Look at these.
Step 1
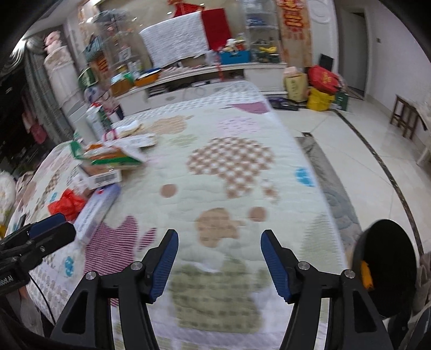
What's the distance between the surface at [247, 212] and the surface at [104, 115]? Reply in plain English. The estimated distance from the surface at [104, 115] to the surface at [247, 212] is 453 millimetres.
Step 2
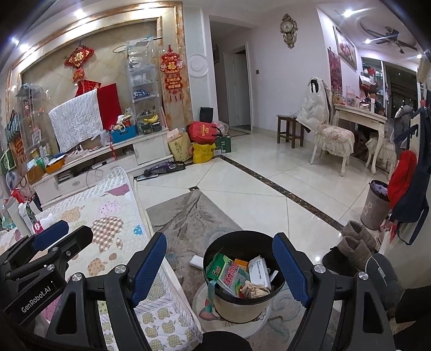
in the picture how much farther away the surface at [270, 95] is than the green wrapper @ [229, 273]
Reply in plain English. Taking the green wrapper @ [229, 273] as the reference, the surface at [270, 95] is farther away by 2217 millimetres.
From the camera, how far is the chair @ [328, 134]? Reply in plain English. In camera coordinates, the chair @ [328, 134] has a depth of 1412 millimetres.
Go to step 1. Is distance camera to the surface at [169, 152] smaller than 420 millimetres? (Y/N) Y
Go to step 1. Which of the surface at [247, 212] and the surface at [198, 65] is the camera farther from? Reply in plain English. Seen from the camera, of the surface at [247, 212] and the surface at [198, 65] the further one is the surface at [198, 65].
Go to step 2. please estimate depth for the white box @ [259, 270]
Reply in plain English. Looking through the camera, the white box @ [259, 270] is about 391 millimetres away.
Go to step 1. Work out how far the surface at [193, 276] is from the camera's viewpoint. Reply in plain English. The range from the camera to the surface at [193, 276] is 147 millimetres.
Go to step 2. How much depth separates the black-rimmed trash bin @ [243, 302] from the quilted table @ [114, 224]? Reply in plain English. The offset in depth of the quilted table @ [114, 224] relative to the black-rimmed trash bin @ [243, 302] is 89 millimetres.
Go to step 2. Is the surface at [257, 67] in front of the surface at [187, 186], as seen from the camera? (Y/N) N
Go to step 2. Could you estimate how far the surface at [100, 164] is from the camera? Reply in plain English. The distance between the lens and the surface at [100, 164] is 1546 millimetres.
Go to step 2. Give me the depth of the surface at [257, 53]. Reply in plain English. From where the picture was taken, the surface at [257, 53] is about 2330 millimetres away.
